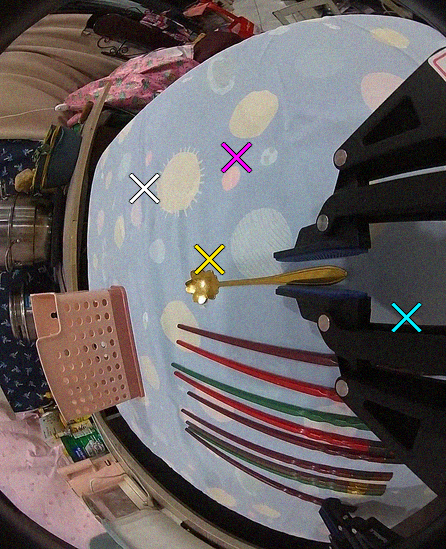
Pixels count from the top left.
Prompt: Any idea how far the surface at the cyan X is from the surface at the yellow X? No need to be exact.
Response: 14 centimeters

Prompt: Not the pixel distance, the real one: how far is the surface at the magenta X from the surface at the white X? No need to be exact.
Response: 14 centimeters

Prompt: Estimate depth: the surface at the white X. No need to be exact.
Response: 23 centimeters

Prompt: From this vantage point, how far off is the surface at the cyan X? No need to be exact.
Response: 8 centimeters

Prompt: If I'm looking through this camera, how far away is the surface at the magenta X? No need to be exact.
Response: 14 centimeters

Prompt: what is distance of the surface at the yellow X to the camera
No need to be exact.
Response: 17 centimeters

